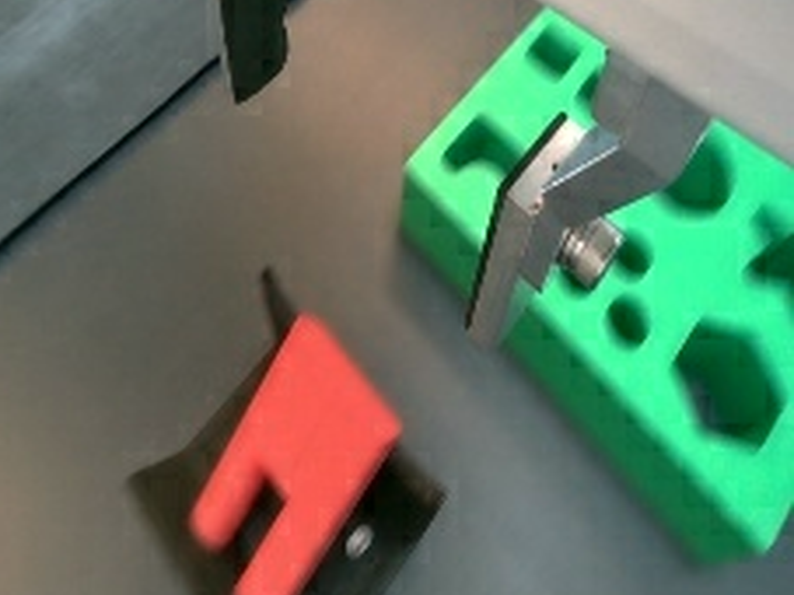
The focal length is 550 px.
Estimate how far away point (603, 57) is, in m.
0.352
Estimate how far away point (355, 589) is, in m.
0.287
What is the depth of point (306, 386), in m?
0.251
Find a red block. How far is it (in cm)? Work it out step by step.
Location: (316, 432)
Edges: (233, 445), (347, 514)
Size in pixels = sqrt((347 - 233)^2 + (514 - 445)^2) = 133 px
Actual size ≈ 6.3 cm
Depth = focal length * actual size / size in pixels = 550 * 6.3 / 133 = 26.1 cm
